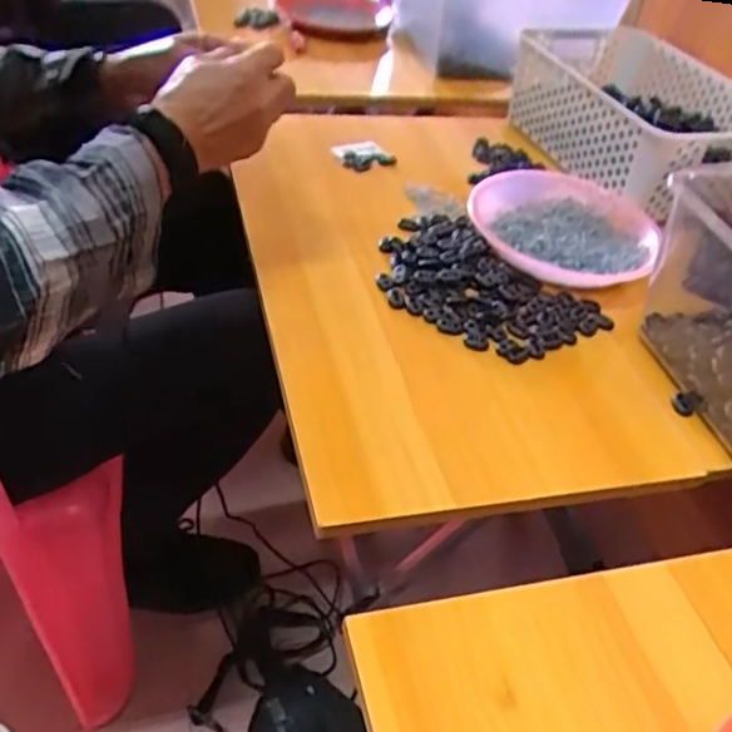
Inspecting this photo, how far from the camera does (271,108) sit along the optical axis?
0.602 metres

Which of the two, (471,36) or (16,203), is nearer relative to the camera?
(16,203)

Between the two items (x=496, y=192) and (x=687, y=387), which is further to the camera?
(x=496, y=192)

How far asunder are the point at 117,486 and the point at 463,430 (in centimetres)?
35.5

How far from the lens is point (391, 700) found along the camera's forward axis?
40.0 cm

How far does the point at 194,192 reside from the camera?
0.596m

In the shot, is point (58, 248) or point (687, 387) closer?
point (58, 248)

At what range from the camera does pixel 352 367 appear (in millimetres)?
575

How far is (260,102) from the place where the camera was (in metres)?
0.577

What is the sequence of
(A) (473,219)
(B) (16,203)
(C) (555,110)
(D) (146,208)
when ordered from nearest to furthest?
1. (B) (16,203)
2. (D) (146,208)
3. (A) (473,219)
4. (C) (555,110)

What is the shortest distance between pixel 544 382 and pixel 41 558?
18.36 inches

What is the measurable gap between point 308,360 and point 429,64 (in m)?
0.818

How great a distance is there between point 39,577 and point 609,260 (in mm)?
615

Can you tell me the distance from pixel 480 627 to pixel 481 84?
0.907 m

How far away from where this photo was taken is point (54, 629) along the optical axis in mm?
698

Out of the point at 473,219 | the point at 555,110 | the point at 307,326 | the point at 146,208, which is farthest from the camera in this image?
the point at 555,110

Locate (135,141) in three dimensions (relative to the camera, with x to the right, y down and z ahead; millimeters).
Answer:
(-154, -151, 492)

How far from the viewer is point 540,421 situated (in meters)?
0.567

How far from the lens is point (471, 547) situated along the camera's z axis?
864mm

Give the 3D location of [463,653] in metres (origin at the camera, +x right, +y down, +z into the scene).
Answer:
(0.055, 0.162, 0.413)

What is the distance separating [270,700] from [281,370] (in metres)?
0.442

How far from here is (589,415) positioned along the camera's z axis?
57.7cm

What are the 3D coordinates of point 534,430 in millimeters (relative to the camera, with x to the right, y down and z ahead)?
(128, 49, 559)
